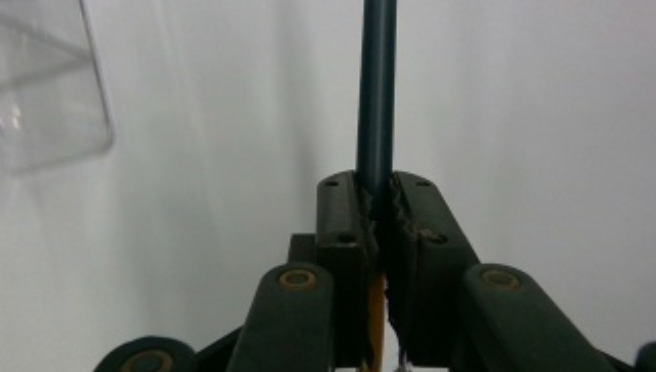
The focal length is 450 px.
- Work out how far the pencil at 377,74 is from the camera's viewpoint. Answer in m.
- About 0.089 m.
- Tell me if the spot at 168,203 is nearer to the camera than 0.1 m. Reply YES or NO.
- NO.
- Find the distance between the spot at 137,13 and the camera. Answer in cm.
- Roughly 20.7 cm.
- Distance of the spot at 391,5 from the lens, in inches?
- It's about 3.5 in away.
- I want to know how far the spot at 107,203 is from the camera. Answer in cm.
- Close to 20.9 cm.
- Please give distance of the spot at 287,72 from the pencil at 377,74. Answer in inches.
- approx 4.6 in
